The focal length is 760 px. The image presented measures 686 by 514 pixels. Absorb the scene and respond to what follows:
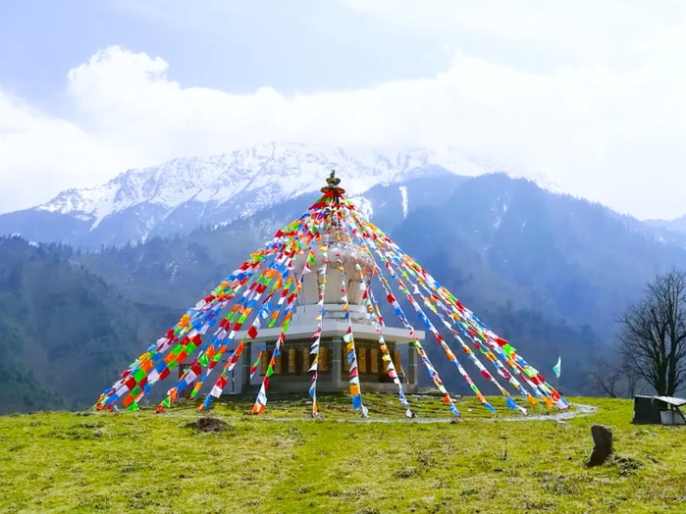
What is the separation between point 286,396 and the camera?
40793mm

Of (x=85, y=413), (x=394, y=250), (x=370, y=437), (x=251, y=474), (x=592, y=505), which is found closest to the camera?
(x=592, y=505)

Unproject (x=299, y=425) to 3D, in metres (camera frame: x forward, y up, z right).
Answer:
(30.36, -6.75, -1.73)

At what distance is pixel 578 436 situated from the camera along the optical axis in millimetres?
27252

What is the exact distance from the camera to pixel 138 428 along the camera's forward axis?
2839 centimetres

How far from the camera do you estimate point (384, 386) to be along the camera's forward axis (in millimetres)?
43075

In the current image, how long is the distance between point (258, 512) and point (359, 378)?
2508 cm

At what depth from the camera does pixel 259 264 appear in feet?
135

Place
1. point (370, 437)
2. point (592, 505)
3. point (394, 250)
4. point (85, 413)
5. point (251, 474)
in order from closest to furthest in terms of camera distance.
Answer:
point (592, 505), point (251, 474), point (370, 437), point (85, 413), point (394, 250)

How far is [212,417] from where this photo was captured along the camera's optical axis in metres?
29.6

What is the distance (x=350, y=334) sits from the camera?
35408 millimetres

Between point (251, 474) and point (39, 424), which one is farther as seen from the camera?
point (39, 424)

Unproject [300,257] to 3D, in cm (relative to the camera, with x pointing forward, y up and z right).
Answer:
(4542, -4, -253)

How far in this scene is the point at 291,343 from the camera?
44451 mm

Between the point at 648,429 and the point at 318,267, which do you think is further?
the point at 318,267

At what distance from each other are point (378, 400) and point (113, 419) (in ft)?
44.0

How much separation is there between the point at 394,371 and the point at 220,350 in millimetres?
8152

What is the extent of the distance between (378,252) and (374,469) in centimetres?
2027

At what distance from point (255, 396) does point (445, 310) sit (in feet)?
40.7

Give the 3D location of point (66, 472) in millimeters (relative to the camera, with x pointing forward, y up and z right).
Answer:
(22856, -6516, -8366)

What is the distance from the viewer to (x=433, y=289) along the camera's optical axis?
37.9 metres

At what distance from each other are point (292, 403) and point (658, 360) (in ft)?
105

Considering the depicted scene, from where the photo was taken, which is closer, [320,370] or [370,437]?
[370,437]
